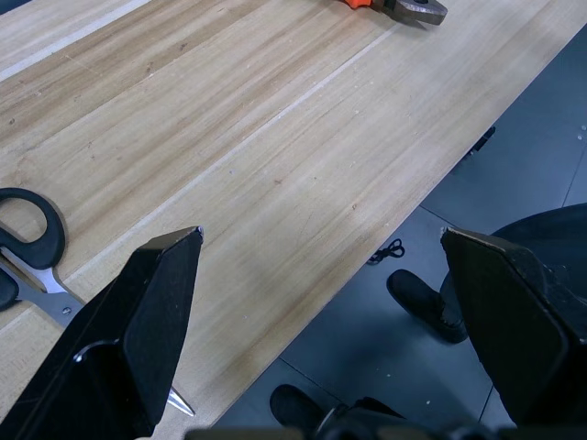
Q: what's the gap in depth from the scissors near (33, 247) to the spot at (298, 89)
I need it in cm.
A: 5.9 cm
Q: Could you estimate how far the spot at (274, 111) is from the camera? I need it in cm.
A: 24.4 cm
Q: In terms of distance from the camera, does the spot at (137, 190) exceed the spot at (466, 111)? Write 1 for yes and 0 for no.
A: 0
